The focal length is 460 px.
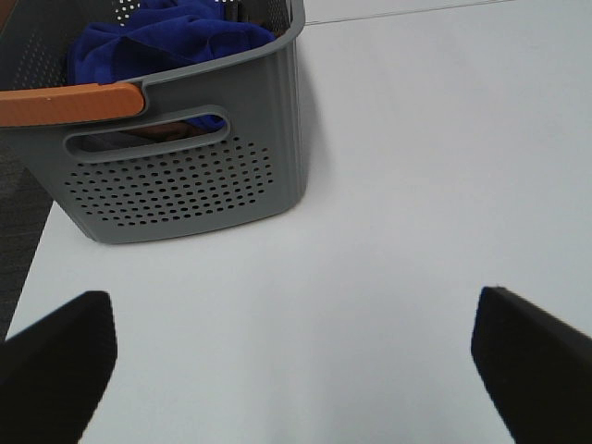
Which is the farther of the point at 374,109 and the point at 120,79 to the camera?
the point at 374,109

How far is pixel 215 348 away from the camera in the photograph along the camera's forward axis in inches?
14.91

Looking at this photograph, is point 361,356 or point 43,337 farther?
point 361,356

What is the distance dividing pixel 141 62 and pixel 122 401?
0.317m

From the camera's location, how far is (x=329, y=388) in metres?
0.349

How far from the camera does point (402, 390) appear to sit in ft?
1.126

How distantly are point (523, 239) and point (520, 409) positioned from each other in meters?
0.355

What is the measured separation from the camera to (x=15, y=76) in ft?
1.338

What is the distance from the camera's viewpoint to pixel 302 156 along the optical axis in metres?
0.513

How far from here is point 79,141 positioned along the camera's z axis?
0.343m

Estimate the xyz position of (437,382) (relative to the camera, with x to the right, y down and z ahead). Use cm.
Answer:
(10.7, 13.5, 34.5)

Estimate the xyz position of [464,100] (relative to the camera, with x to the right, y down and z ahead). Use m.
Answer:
(0.204, -0.121, 0.550)

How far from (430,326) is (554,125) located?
11.41 inches

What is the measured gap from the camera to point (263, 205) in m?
0.436

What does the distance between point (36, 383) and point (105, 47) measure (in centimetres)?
51.1

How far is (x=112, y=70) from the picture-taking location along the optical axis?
18.20 inches

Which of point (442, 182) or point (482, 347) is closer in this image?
point (482, 347)
